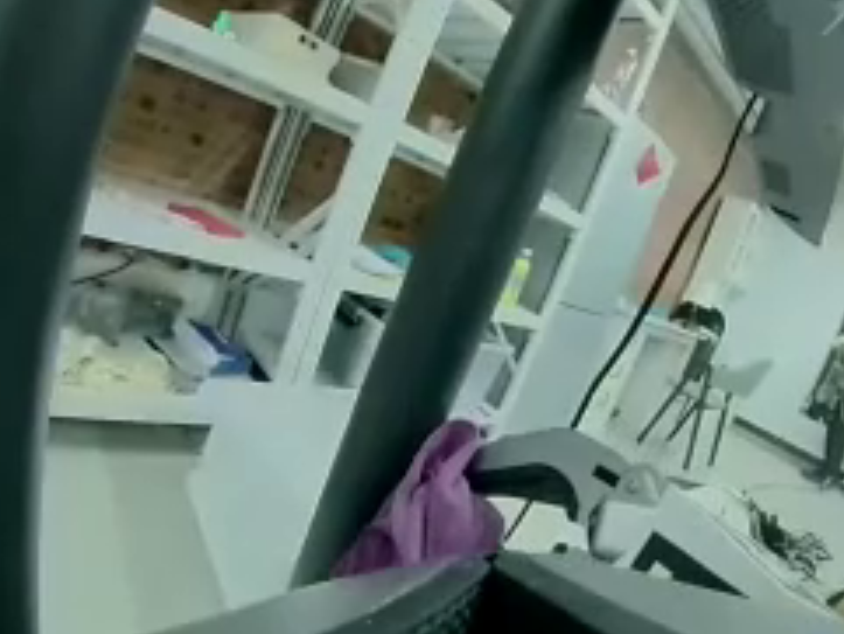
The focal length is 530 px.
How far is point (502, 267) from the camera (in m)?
0.263
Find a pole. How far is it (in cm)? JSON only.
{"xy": [551, 50], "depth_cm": 23.7}
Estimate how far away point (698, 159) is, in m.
3.736
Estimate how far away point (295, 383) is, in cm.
129.8
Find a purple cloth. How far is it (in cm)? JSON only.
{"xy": [436, 516], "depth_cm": 23.4}
